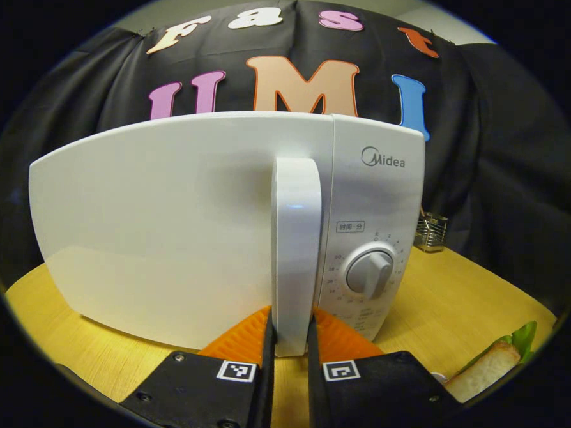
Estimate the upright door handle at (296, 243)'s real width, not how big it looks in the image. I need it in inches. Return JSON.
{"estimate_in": 0.8}

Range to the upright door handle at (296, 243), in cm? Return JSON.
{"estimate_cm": 8.6}

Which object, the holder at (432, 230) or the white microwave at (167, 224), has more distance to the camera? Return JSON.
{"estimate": "holder"}

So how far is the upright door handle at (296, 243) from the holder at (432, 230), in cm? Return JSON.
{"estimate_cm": 52.1}

